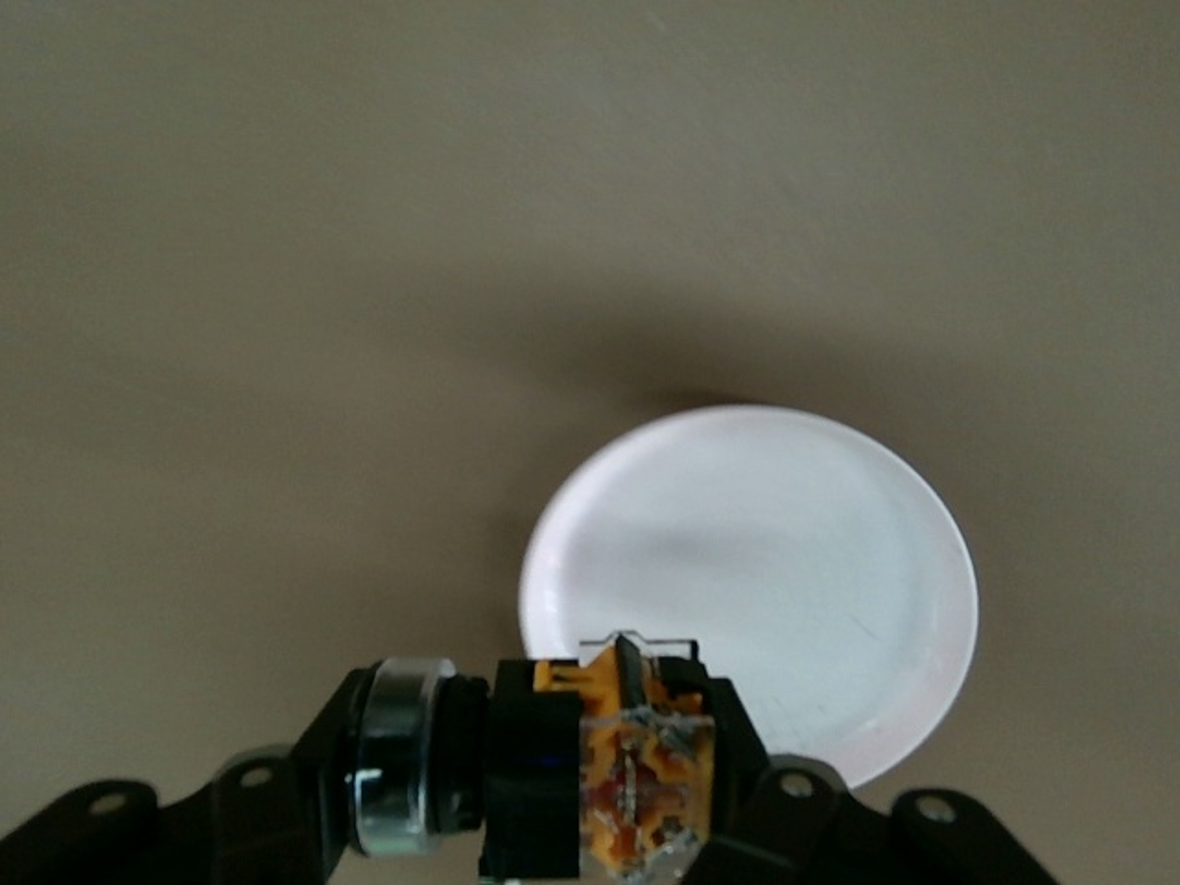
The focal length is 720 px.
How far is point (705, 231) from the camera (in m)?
0.272
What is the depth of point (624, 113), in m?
0.264
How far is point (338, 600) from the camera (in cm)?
33.6
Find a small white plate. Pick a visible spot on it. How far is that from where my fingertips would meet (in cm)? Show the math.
Where the fingertips would meet: pixel (547, 705), depth ≈ 16.4 cm
Small white plate: pixel (764, 533), depth ≈ 30.0 cm
Forward = object depth − fingertip depth = 30.0 − 16.4 = 13.6 cm
Right of the fingertips ≈ 8.2 cm
Down from the fingertips ≈ -2.3 cm
Straight-line distance = √(forward² + right² + down²) = √(13.6² + 8.2² + (-2.3)²) = 16.0 cm
